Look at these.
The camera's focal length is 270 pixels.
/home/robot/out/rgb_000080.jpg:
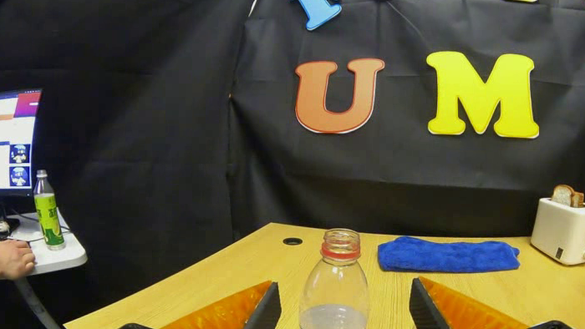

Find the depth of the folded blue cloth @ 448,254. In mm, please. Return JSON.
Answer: {"value_mm": 477}
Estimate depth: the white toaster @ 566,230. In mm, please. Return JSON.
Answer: {"value_mm": 337}
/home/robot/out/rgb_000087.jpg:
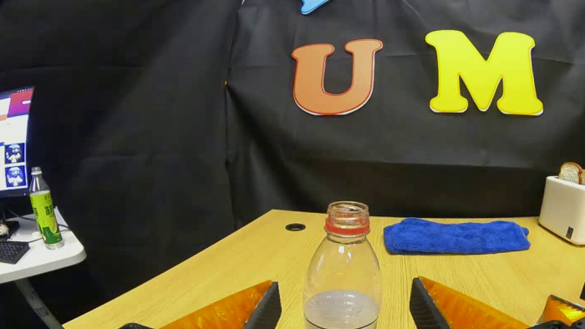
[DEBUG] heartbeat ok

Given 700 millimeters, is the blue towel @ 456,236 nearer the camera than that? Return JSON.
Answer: {"value": true}
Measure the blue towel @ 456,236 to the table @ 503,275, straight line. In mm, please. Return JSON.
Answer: {"value_mm": 161}
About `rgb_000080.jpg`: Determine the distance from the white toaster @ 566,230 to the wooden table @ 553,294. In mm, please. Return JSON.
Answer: {"value_mm": 214}
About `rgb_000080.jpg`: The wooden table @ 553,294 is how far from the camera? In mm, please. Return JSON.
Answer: {"value_mm": 239}
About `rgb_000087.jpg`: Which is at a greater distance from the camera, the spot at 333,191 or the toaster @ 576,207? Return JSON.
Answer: {"value": "spot at 333,191"}
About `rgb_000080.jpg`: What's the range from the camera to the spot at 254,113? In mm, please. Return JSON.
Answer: {"value_mm": 881}
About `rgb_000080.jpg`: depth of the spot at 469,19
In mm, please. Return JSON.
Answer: {"value_mm": 616}
